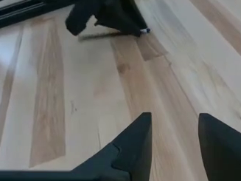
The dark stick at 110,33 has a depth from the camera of 443 mm.
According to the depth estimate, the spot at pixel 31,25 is 551 mm from the camera.
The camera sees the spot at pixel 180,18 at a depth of 414 mm.
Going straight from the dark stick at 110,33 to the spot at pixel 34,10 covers 235 mm.
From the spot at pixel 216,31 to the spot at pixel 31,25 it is 400 mm.
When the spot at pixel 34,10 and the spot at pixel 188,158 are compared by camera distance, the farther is the spot at pixel 34,10.
